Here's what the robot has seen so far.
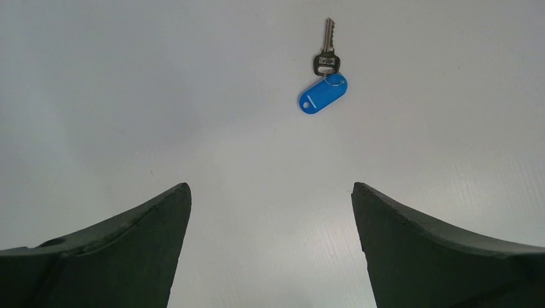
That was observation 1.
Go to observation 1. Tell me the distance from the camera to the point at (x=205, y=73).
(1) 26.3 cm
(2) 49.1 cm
1
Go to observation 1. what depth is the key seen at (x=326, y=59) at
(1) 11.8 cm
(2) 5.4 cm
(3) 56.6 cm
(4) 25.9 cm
4
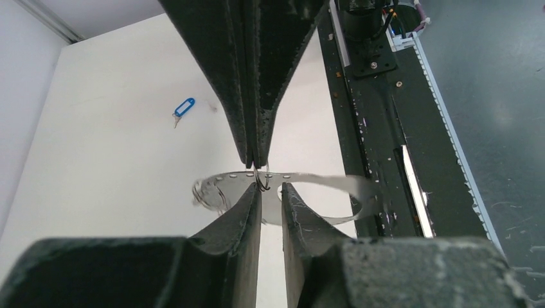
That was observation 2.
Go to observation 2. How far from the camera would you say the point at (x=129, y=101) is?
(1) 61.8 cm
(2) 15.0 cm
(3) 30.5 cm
1
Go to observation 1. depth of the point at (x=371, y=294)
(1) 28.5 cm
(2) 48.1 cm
1
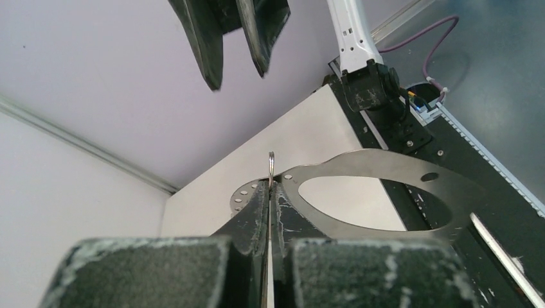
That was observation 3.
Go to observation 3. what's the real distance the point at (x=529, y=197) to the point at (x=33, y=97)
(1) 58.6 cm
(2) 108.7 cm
2
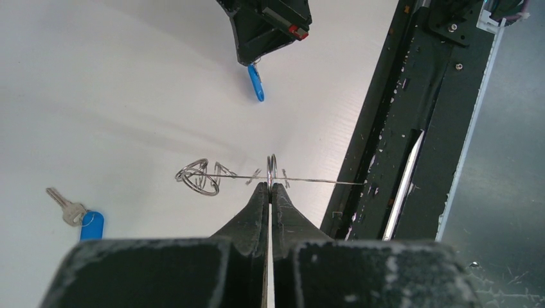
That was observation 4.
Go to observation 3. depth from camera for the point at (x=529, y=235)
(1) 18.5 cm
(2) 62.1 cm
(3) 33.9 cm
3
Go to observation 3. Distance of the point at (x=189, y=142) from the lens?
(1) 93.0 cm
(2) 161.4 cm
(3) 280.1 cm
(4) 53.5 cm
1
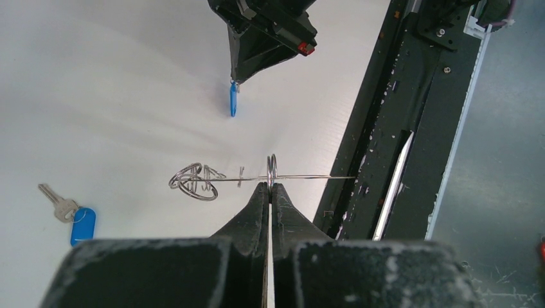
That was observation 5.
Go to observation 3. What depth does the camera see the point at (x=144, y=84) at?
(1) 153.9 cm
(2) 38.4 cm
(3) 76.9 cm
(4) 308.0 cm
3
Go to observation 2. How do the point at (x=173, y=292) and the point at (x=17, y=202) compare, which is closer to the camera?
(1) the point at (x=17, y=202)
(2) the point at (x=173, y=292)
2
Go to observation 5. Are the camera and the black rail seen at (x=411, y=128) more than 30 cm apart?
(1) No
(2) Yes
2
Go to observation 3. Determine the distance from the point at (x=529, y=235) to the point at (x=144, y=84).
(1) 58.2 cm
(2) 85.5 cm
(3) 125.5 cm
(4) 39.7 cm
2
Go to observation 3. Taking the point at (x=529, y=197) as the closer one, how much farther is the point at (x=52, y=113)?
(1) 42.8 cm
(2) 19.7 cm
1
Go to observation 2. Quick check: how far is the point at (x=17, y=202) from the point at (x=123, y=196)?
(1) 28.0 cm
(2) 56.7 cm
1
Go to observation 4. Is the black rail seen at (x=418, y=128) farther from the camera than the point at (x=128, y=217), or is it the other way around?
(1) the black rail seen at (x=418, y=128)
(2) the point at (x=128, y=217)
1
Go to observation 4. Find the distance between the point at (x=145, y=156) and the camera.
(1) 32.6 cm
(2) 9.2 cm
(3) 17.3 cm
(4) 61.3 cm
1
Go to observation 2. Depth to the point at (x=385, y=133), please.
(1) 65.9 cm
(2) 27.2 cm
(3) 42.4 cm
3
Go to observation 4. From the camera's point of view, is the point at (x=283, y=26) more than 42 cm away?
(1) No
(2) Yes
1
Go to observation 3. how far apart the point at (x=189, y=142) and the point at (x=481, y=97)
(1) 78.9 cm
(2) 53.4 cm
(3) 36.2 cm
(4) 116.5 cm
1
